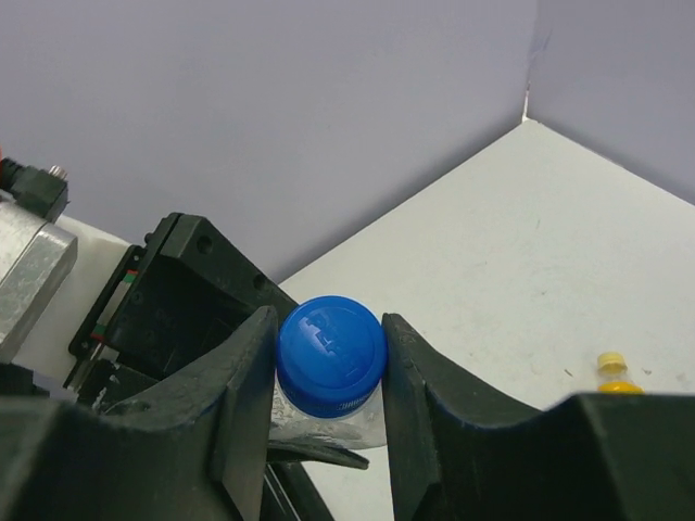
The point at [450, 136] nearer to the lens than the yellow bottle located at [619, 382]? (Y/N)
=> N.
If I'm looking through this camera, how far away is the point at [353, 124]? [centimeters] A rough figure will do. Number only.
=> 69
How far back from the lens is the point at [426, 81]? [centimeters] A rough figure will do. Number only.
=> 72
